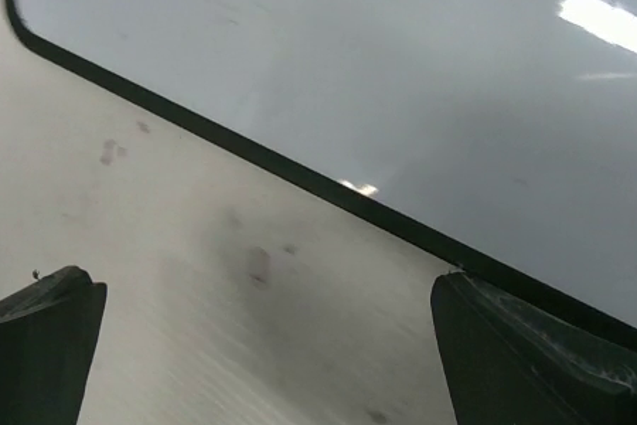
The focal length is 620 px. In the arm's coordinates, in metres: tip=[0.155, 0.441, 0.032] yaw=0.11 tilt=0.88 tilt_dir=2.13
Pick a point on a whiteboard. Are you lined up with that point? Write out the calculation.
Whiteboard: pixel (555, 51)
Where the gripper would land, going straight down: (301, 265)
Offset right in the image ≈ 0.061 m
Offset up in the image ≈ 0.054 m
Image right, in the arm's axes = (cos(yaw), sin(yaw)) = (cos(0.11), sin(0.11)) = (0.994, 0.110)
Image up, in the arm's axes = (-sin(yaw), cos(yaw)) = (-0.110, 0.994)
Move = offset right · image right + offset up · image up = 0.061 · (0.994, 0.110) + 0.054 · (-0.110, 0.994) = (0.055, 0.060) m
New position = tip + move = (0.155, 0.441) + (0.055, 0.060) = (0.210, 0.501) m
Distance to move = √(0.055² + 0.060²) = 0.081 m
Lined up (within 0.02 m)? 0.081 ≥ 0.02, so no
